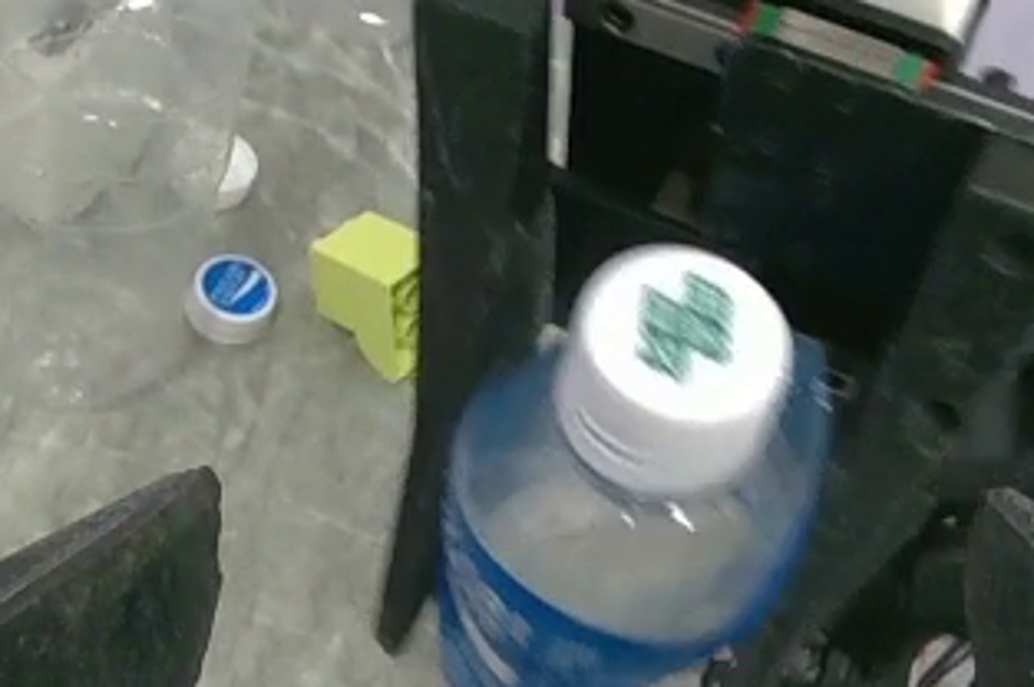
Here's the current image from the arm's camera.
If you cropped inward from the left edge of this photo, which would be cut off first, the yellow-green block seen at [365, 265] or the white cap seen at [682, 348]?
The yellow-green block
From the camera's view, would pushing the white cap seen at [682, 348] on its left side make it slide toward the yellow-green block seen at [365, 265]?
No
Pulled directly away from the camera, would the white cap seen at [682, 348] lead the way ahead of the yellow-green block seen at [365, 265]?
No
Would the yellow-green block seen at [365, 265] need a longer hook than the white cap seen at [682, 348] to pull it in to the camera?
Yes
